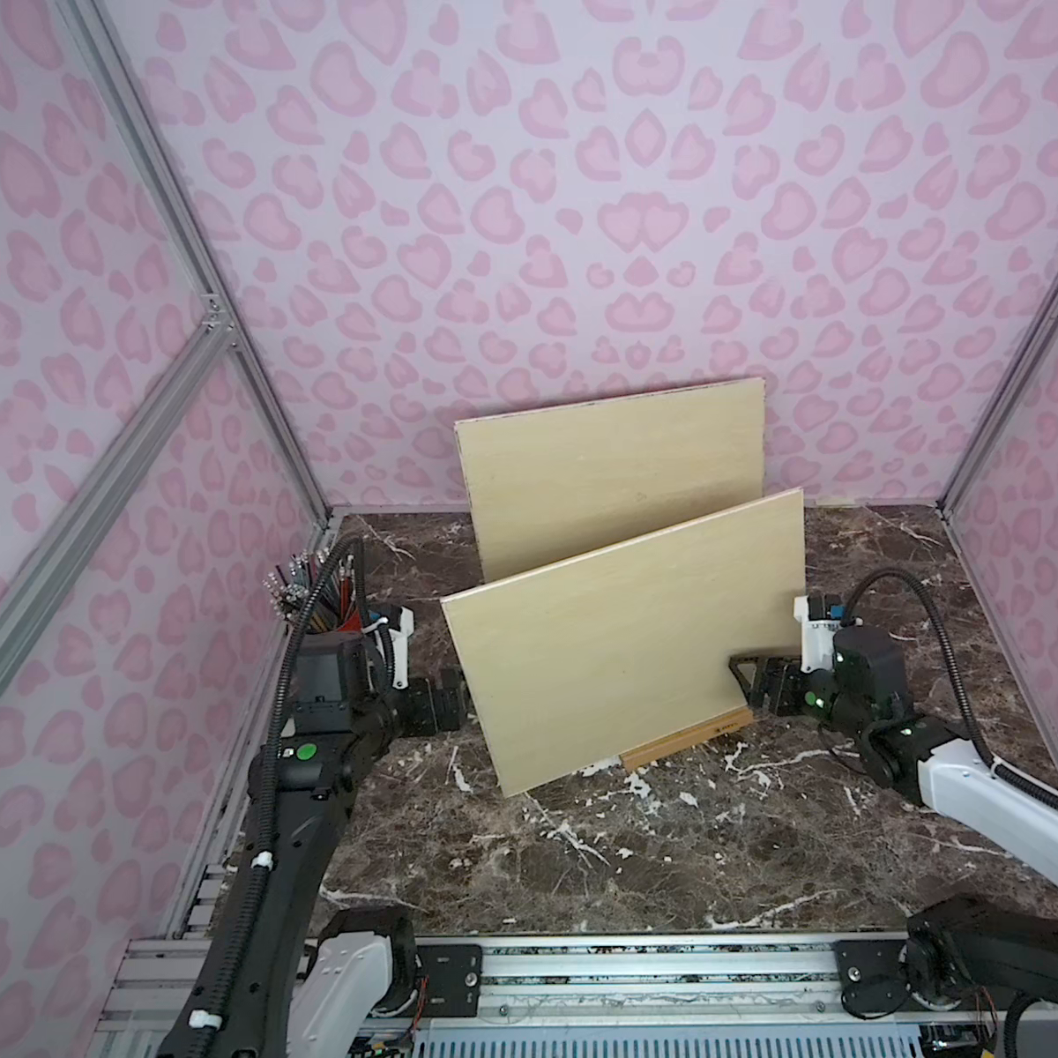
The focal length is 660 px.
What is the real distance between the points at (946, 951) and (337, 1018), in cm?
56.0
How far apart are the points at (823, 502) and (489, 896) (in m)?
0.899
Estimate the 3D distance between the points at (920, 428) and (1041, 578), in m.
0.314
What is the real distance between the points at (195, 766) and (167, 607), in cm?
23.1
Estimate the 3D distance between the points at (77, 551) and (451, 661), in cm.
49.9
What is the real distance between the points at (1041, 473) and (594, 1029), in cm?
100.3
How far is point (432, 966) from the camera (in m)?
0.755
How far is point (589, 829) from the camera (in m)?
0.862
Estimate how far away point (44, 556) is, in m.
0.648
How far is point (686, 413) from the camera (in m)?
0.960
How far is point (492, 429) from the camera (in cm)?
91.4
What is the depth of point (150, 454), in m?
0.776
